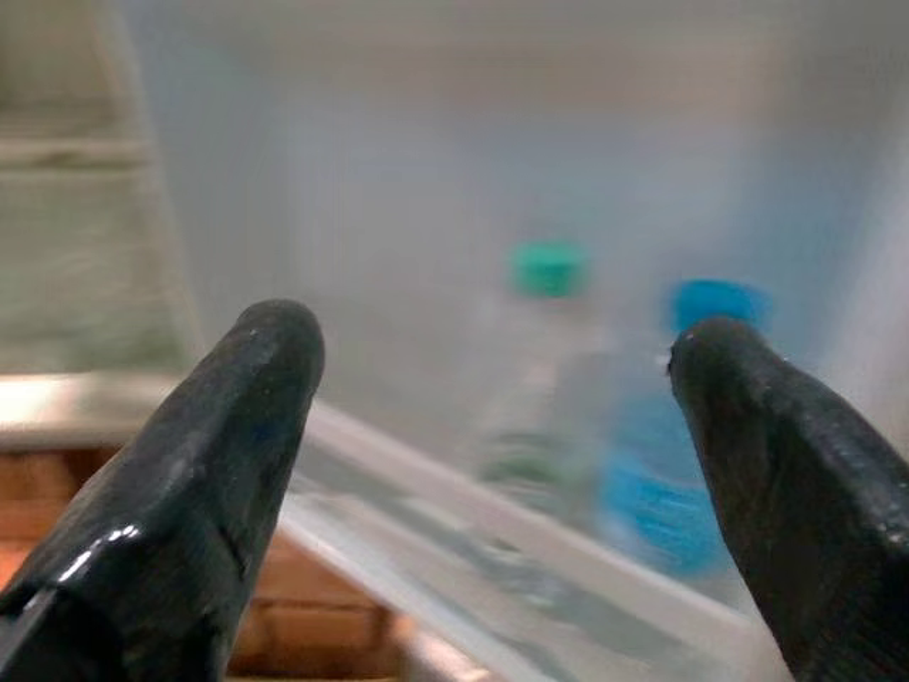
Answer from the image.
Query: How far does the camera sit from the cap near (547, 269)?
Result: 24.3 centimetres
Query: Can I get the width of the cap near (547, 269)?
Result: 3.2 centimetres
